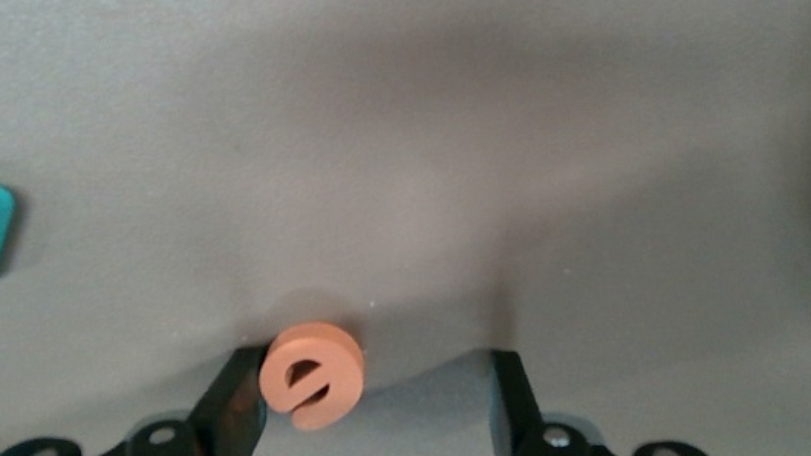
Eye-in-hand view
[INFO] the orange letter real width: 2.5 cm
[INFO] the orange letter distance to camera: 14.3 cm
